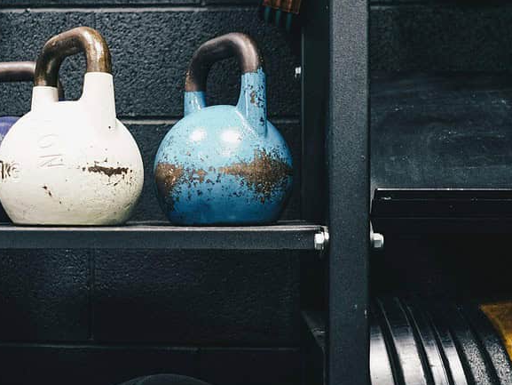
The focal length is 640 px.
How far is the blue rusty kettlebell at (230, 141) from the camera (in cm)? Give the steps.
Edge pixels: (225, 33), (225, 225)
Real size ≈ 28.6 cm
Size in the image = 225 − 33 = 192 px
Depth = focal length × real size ÷ size in the image = 640 × 28.6 ÷ 192 = 95.3 cm
